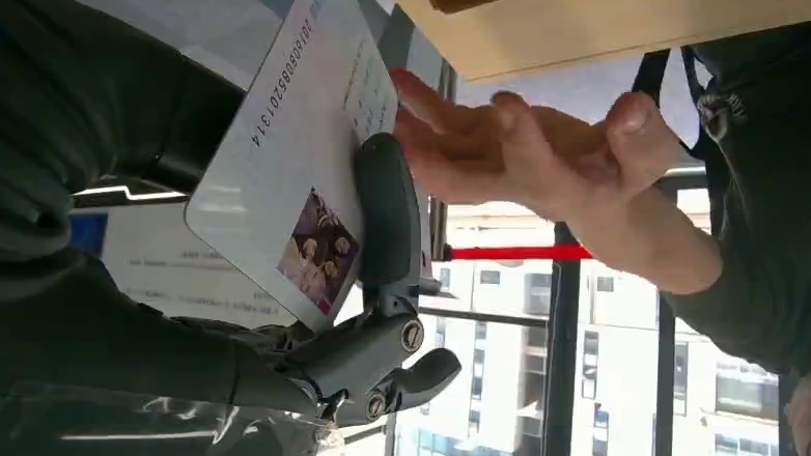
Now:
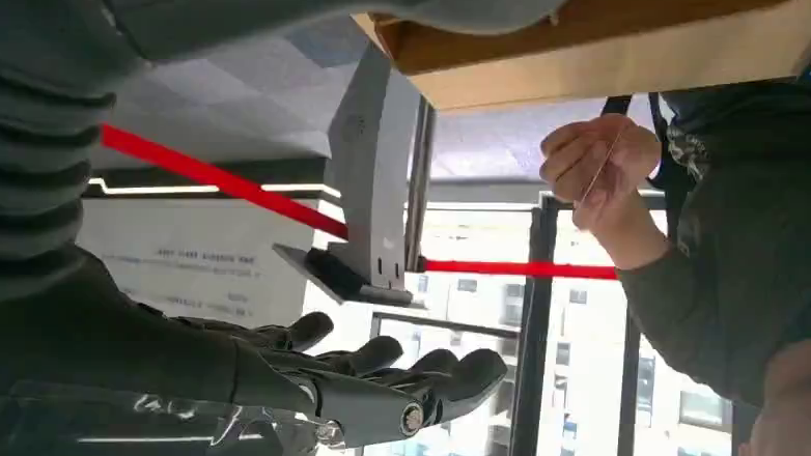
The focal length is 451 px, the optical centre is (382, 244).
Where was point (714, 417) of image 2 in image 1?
[752, 403]
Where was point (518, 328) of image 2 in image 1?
[545, 317]
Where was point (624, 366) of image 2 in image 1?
[659, 353]
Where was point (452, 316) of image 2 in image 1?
[478, 307]
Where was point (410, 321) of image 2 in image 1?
[434, 314]
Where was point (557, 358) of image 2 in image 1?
[585, 347]
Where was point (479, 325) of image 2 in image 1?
[506, 315]
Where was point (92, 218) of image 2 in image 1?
[118, 224]
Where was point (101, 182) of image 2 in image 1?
[125, 190]
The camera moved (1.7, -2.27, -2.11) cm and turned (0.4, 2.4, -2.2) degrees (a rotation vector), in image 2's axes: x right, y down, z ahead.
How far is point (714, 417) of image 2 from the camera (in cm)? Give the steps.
Match in image 1: (752, 403)
Lens distortion: small
Without the rotation = (752, 403) rotated by (-0.4, -2.4, 2.2) degrees = (716, 415)
Shift in x = 716 - 714 = 2 px, too small to triangulate
Depth ≈ 279.6 cm
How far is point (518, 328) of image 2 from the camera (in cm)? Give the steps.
Match in image 1: (545, 317)
Lens distortion: small
Without the rotation = (545, 317) rotated by (-0.4, -2.4, 2.2) degrees = (521, 325)
Shift in x = 521 - 518 = 3 px, too small to triangulate
Depth ≈ 339.9 cm
